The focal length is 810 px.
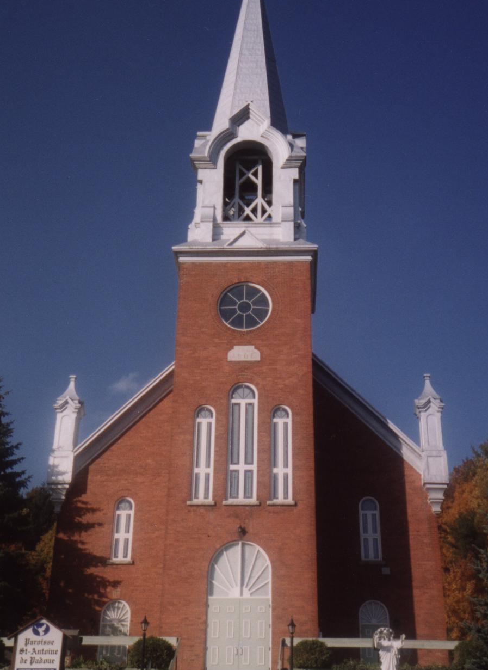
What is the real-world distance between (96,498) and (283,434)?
22.2 ft

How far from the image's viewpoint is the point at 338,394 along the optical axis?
1126 inches

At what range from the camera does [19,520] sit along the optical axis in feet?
84.8

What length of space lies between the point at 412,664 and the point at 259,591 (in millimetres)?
4634

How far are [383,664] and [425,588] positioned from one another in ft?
22.2

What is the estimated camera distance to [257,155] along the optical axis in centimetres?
3058

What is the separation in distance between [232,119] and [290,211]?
474 centimetres

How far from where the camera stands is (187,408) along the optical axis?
25647 mm

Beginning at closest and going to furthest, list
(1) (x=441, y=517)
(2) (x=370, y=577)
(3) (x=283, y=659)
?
1. (3) (x=283, y=659)
2. (2) (x=370, y=577)
3. (1) (x=441, y=517)

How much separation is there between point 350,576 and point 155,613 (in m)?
6.27

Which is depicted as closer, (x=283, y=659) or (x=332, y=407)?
(x=283, y=659)

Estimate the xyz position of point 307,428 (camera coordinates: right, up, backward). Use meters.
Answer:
(1.98, -2.88, -25.10)

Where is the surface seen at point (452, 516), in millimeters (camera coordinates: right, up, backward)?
(10939, -9532, -42395)

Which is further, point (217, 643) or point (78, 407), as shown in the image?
point (78, 407)

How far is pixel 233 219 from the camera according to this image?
1166 inches

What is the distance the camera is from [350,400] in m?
28.4

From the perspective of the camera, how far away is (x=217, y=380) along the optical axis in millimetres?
26010

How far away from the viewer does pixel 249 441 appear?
25257mm

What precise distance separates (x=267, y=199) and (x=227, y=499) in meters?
11.6

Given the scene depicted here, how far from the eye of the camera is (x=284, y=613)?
23.0 m

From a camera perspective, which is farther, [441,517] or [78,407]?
[441,517]

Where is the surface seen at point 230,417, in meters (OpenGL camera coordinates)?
(-0.41, -2.59, -25.60)

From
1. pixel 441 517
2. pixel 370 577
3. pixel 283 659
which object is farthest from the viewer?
pixel 441 517
